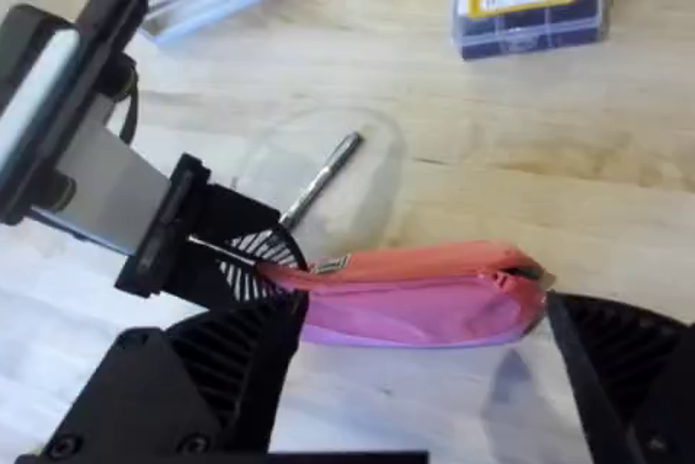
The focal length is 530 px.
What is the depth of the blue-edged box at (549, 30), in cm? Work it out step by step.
True size ≈ 13.5 cm
Endpoints: (452, 30), (607, 30)
Size in the image = 607 − 452 = 155 px
Depth = focal length × true size / size in the image = 530 × 13.5 / 155 = 46.2 cm
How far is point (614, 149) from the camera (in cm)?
44.3
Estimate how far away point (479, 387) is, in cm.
42.8
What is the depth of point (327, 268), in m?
0.430
